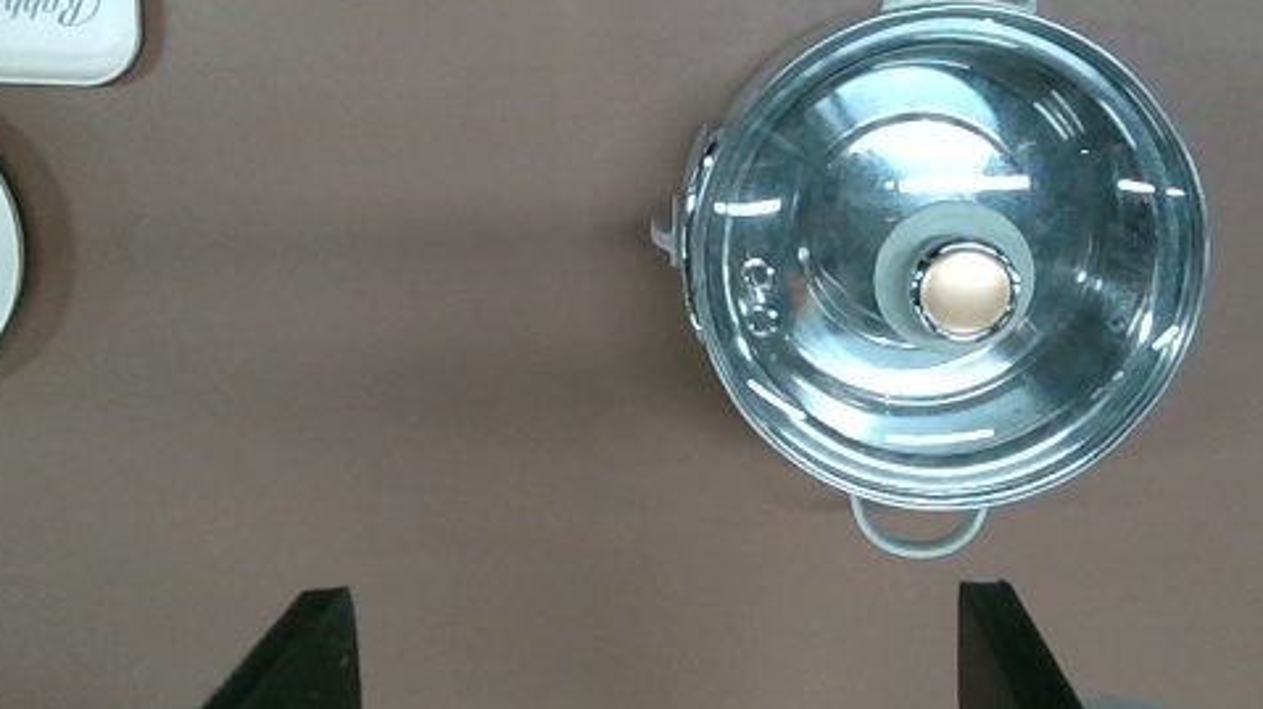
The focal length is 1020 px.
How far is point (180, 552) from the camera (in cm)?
66.5
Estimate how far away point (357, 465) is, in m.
0.650
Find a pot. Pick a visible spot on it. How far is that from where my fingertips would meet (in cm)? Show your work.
Where the fingertips would meet: pixel (659, 602), depth ≈ 16.4 cm
Pot: pixel (950, 291), depth ≈ 43.1 cm
Forward = object depth − fingertip depth = 43.1 − 16.4 = 26.7 cm
Right of the fingertips ≈ 10.5 cm
Down from the fingertips ≈ -3.4 cm
Distance = √(forward² + right² + down²) = √(26.7² + 10.5² + (-3.4)²) = 28.9 cm
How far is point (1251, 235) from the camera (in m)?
0.601
